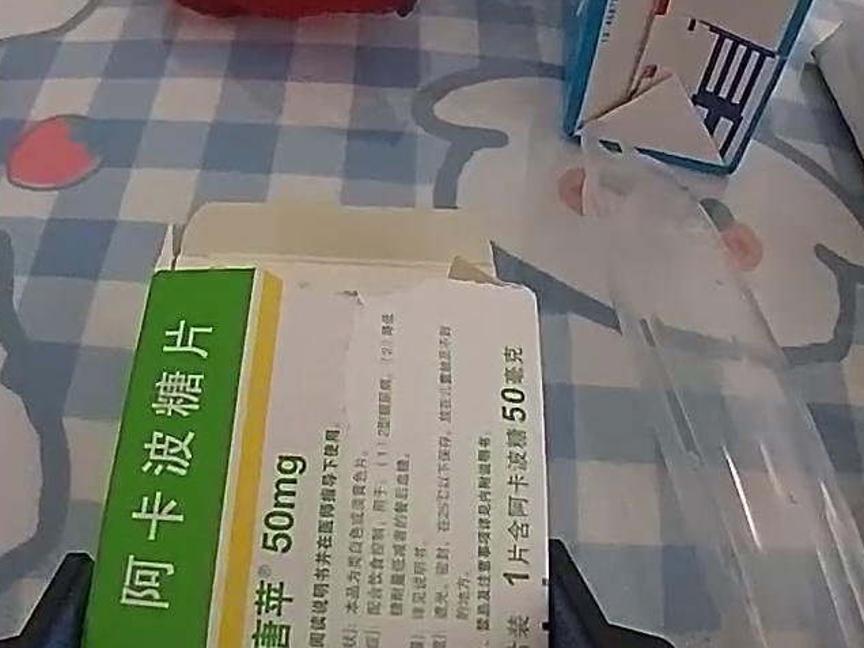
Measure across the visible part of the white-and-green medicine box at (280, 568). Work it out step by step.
Actual size ≈ 5.7 cm
Opposite edges: (109, 564), (548, 576)
Size in pixels = sqrt((548 - 109)^2 + (576 - 564)^2) = 439 px
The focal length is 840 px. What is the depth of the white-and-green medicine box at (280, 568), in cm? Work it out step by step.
Distance = focal length * actual size / size in pixels = 840 * 5.7 / 439 = 10.9 cm
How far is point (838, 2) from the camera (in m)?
0.21
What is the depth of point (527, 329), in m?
0.12
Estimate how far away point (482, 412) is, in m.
0.12
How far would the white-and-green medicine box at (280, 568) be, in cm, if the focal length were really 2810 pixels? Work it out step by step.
Distance = focal length * actual size / size in pixels = 2810 * 5.7 / 439 = 36.5 cm
